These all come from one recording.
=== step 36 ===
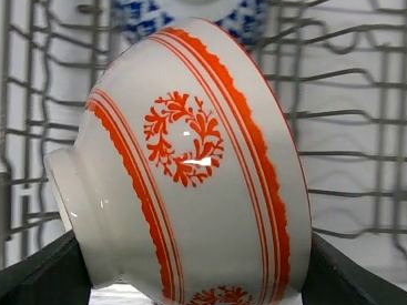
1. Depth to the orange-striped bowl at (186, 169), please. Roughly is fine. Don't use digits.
one hundred sixteen millimetres
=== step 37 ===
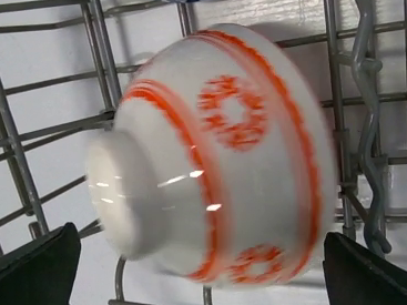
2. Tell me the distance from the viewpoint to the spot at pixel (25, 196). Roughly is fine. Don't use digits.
two hundred twenty-six millimetres
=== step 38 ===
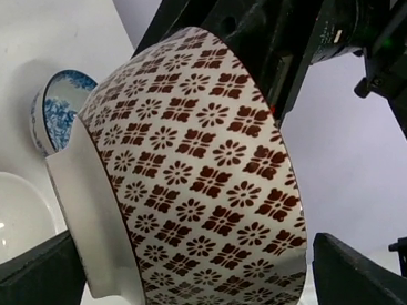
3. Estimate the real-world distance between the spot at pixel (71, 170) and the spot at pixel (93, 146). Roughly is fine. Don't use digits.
eleven millimetres
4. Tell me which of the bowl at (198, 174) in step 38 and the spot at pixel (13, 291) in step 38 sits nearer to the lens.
the spot at pixel (13, 291) in step 38
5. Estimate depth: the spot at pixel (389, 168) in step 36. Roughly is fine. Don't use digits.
three hundred forty-two millimetres
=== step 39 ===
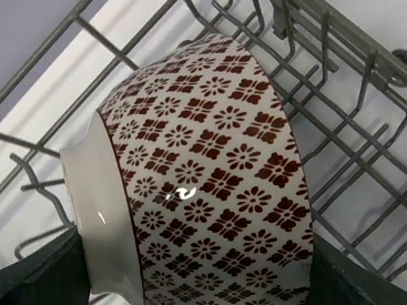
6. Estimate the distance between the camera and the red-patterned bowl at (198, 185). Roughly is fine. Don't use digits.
one hundred eleven millimetres
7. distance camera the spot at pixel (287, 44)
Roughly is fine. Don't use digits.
three hundred millimetres
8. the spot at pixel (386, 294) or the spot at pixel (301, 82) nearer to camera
the spot at pixel (386, 294)
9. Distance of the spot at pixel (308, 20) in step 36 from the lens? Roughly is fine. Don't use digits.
three hundred forty-six millimetres
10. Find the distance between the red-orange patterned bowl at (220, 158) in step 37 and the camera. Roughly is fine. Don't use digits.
one hundred thirty-six millimetres
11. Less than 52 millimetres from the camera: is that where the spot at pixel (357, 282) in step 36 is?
no
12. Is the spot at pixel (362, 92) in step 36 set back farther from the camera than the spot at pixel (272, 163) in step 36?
yes
